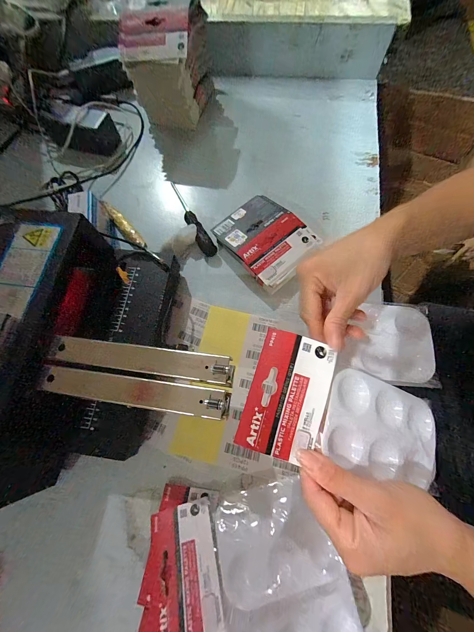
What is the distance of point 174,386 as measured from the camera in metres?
0.229

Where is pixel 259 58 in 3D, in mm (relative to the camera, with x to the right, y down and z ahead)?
(46, -518, 503)

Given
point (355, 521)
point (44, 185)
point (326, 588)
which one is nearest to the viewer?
point (355, 521)

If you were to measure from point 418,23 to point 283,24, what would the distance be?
9.55 inches

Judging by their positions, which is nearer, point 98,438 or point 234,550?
point 234,550

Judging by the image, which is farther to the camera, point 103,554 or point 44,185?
point 44,185

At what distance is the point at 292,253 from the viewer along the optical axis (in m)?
0.360

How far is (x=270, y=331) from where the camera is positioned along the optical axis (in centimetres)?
22.5

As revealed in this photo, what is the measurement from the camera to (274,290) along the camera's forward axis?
0.372 m

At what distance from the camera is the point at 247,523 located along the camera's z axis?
264 mm

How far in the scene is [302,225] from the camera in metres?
0.374

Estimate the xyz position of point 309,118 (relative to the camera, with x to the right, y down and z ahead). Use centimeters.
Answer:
(14.2, -38.5, 48.7)

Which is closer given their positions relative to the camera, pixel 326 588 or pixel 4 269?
pixel 326 588

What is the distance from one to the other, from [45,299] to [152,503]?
0.862 ft

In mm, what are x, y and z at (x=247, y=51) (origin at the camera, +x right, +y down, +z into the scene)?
(22, -526, 496)

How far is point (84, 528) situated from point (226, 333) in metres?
0.282

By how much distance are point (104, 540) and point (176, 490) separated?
0.094 metres

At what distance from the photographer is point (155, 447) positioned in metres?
0.312

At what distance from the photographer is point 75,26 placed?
493 mm

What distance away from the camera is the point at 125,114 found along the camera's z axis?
0.501 meters

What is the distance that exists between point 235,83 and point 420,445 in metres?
0.706

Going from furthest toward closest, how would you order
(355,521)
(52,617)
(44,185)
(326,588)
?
(44,185) → (52,617) → (326,588) → (355,521)

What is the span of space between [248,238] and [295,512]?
13.46 inches
